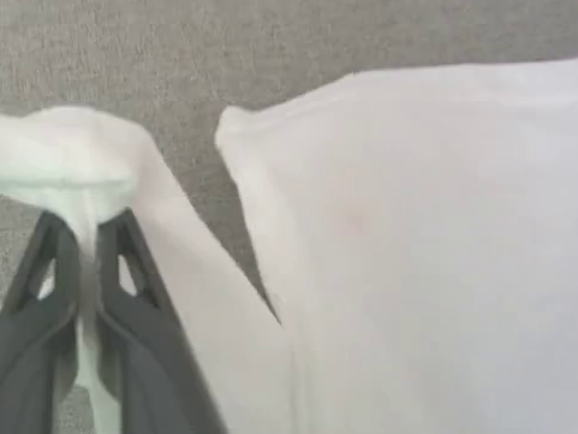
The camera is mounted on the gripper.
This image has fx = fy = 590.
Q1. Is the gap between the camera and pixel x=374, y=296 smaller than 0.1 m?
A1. no

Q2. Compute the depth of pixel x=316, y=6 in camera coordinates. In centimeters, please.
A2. About 21.8 cm.

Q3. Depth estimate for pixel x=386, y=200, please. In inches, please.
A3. Depth: 7.7 in.

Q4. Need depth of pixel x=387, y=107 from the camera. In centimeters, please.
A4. Pixel x=387, y=107 sits about 20.5 cm away.

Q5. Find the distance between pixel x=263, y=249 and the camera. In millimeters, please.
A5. Roughly 188 mm.

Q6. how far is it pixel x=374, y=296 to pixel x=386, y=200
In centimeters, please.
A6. Close to 2.9 cm.

